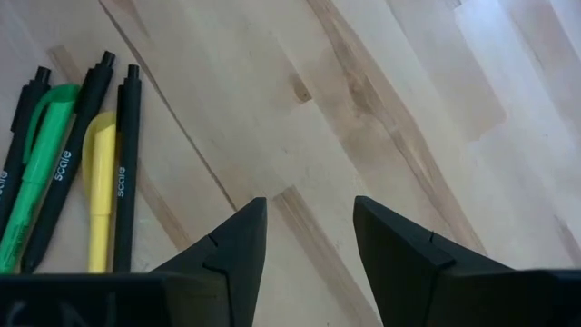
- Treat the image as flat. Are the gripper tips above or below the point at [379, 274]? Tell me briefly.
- The gripper tips appear above the point at [379, 274] in the image.
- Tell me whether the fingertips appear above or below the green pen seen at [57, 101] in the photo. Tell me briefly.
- The fingertips appear below the green pen seen at [57, 101] in the photo.
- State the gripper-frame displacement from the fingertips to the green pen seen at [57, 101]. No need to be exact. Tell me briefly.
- Approximately 0.15 metres to the left, 0.03 metres up and 0.08 metres forward.
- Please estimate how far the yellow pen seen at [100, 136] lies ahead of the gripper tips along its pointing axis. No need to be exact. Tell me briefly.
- I'd say 0.08 metres.
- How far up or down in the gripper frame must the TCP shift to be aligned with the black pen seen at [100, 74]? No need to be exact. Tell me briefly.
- 0.04 metres up in the tool frame.
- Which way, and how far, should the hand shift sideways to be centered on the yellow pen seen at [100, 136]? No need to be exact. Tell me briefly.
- Should be 0.12 metres to the left.
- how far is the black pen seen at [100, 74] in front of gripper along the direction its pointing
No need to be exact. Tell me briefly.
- About 0.09 metres along the axis.
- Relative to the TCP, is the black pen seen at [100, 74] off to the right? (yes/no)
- No
